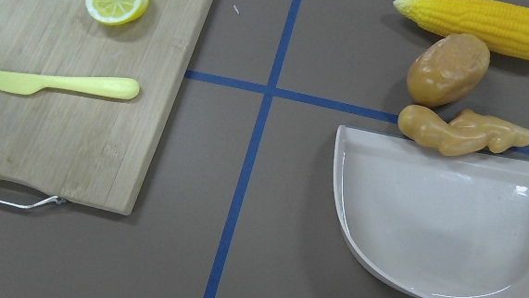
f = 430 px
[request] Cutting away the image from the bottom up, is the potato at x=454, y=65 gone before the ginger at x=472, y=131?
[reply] no
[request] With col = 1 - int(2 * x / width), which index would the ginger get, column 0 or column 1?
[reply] column 0
